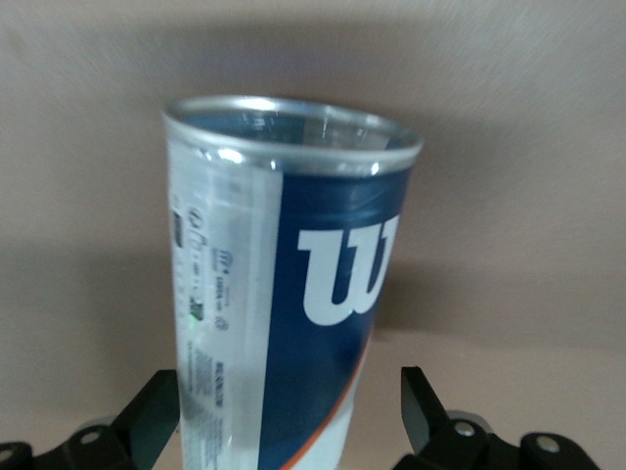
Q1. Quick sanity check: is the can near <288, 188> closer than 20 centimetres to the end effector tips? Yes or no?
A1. yes

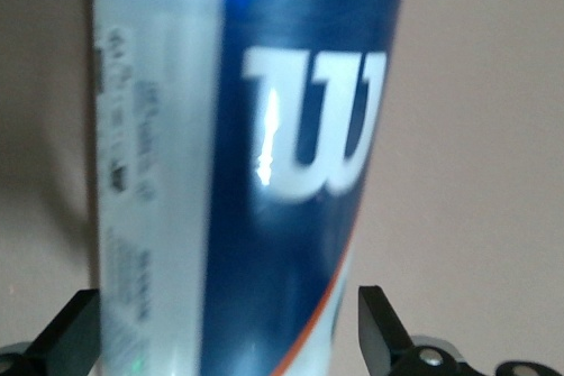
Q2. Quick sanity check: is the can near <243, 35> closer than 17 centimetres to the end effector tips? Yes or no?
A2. yes

